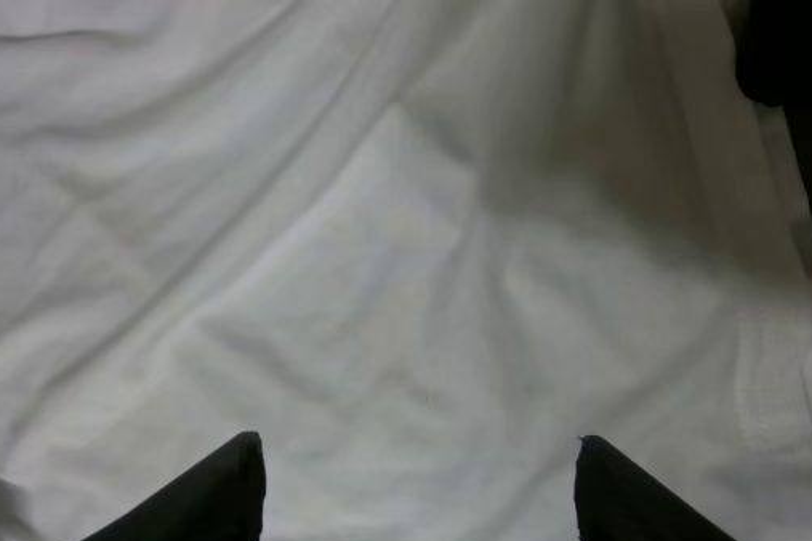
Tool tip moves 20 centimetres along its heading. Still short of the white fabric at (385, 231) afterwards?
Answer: no
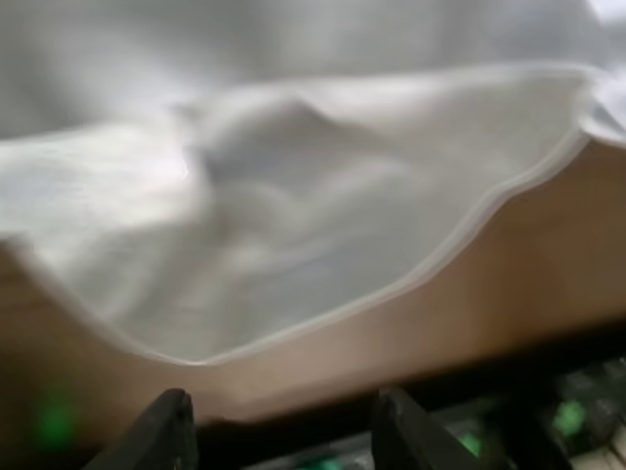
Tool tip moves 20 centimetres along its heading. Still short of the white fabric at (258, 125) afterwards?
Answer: no
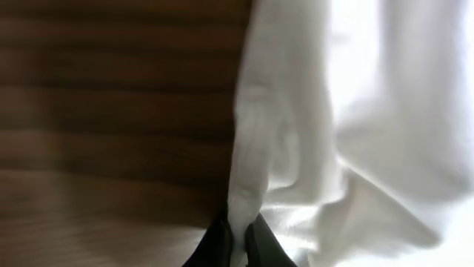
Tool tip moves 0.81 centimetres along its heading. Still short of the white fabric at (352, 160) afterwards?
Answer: yes
